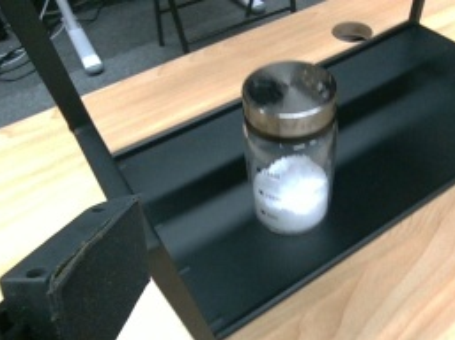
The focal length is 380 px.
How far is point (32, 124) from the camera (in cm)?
37.9
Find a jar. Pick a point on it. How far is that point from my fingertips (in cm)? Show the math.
Where the fingertips would meet: pixel (310, 235), depth ≈ 11.2 cm
Jar: pixel (291, 87), depth ≈ 22.7 cm
Ahead = object depth - fingertip depth = 22.7 - 11.2 = 11.5 cm
Right of the fingertips ≈ -0.1 cm
Down from the fingertips ≈ -8.1 cm
Distance = √(ahead² + right² + down²) = √(11.5² + (-0.1)² + (-8.1)²) = 14.1 cm
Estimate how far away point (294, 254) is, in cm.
27.4
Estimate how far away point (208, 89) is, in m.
0.41
